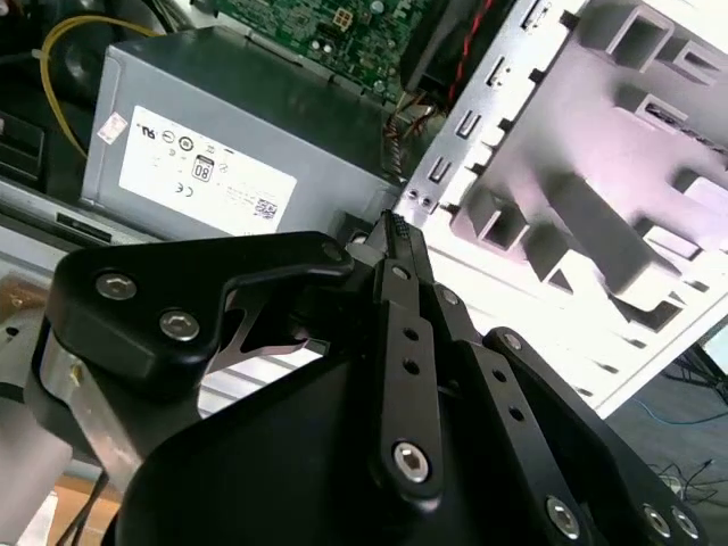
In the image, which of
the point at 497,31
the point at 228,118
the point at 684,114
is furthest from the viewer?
the point at 684,114

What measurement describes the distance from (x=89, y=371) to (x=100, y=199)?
17.9 cm

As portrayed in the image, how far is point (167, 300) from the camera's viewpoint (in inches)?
3.09

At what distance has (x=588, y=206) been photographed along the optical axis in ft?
1.064

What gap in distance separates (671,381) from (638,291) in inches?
66.96

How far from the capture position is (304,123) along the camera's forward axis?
0.730ft

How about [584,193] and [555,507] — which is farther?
[584,193]

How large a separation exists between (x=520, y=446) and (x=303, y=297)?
2.31 inches

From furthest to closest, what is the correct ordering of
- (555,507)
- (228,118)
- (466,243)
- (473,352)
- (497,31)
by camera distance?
(466,243), (228,118), (497,31), (473,352), (555,507)

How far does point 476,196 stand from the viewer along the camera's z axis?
37.5 cm

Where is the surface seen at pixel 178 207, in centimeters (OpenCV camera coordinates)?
(-9.2, -3.1, 22.3)

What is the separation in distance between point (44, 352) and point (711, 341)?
1.669 metres

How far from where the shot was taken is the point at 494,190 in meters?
0.370

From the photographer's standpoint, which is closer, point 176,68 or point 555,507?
point 555,507

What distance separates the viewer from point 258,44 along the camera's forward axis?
31.9cm

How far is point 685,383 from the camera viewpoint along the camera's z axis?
1604mm

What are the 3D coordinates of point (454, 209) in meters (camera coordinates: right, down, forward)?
(0.079, -0.051, 0.387)

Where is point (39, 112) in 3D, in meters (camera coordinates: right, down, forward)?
(-0.222, -0.108, 0.306)

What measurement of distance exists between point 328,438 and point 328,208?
0.522ft

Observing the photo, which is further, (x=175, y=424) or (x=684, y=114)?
(x=684, y=114)

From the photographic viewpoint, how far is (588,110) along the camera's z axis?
0.334 meters

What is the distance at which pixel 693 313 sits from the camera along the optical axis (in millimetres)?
434

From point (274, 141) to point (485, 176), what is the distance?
213 mm
